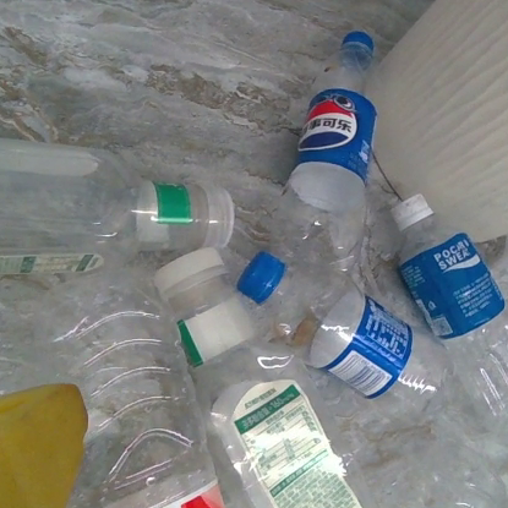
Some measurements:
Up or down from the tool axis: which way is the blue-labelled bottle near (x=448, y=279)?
Down
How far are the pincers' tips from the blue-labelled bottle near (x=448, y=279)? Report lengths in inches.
About 11.5 in
